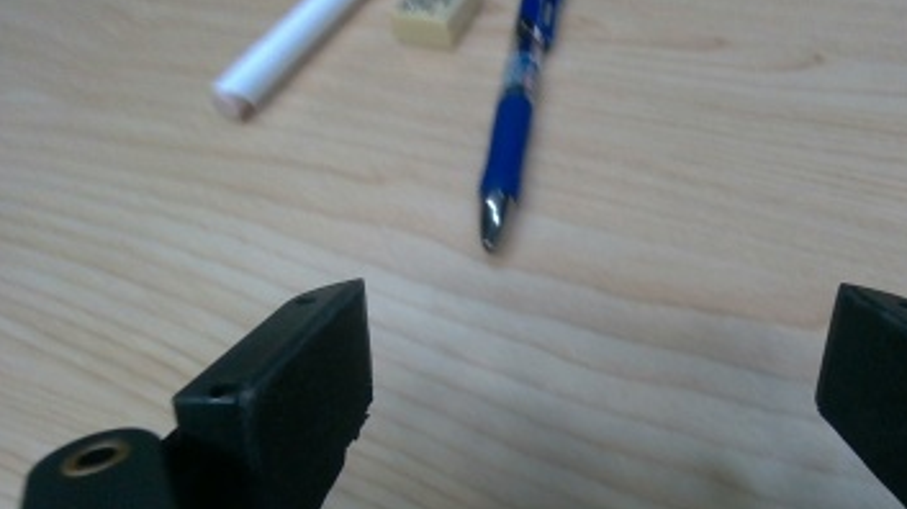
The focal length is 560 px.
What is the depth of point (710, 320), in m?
0.138
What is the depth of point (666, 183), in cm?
16.2
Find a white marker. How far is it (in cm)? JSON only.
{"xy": [268, 62], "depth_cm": 18.8}
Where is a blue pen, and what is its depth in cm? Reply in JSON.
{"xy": [499, 186], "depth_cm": 15.2}
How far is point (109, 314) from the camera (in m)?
0.148
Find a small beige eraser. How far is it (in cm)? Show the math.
Pixel: (435, 11)
Edge pixels: (394, 14), (476, 14)
Apparent size = 476 - 394 = 82 px
Physical size: about 3.0 cm
Depth = focal length * physical size / apparent size = 560 * 3.0 / 82 = 20.5 cm
